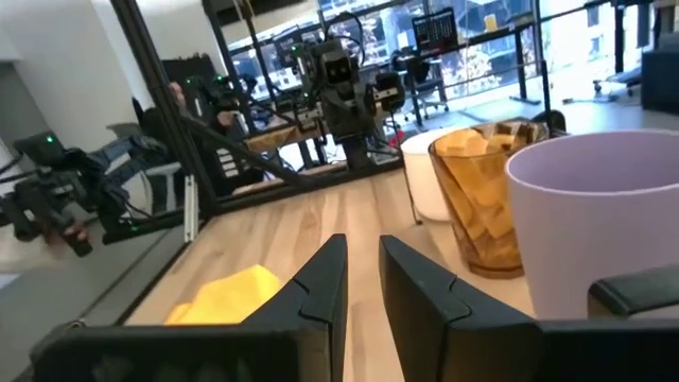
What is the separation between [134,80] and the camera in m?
3.835

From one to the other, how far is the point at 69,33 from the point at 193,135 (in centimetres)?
413.2

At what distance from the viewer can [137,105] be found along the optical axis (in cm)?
381.6

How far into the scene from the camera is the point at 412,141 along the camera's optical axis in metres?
0.419

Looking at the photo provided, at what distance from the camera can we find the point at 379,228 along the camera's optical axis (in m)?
0.527

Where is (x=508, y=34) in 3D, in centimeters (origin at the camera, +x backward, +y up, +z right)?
(-417.3, 189.2, 207.9)

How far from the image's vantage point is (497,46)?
4.364m

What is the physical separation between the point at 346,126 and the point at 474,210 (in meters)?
0.334

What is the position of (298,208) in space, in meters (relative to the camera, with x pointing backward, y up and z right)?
(-0.703, -0.038, -0.080)

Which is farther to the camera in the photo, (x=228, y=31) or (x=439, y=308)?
(x=228, y=31)

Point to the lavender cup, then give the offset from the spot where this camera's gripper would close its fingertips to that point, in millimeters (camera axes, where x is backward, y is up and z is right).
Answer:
(605, 229), offset (-16, 4, 87)

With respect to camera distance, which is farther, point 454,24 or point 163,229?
point 454,24

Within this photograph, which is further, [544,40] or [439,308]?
[544,40]

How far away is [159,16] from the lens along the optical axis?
4226mm

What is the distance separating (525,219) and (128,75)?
14.886 ft

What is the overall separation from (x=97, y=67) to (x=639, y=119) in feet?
17.634

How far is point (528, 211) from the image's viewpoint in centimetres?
14.9

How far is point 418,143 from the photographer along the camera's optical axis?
41.0 centimetres
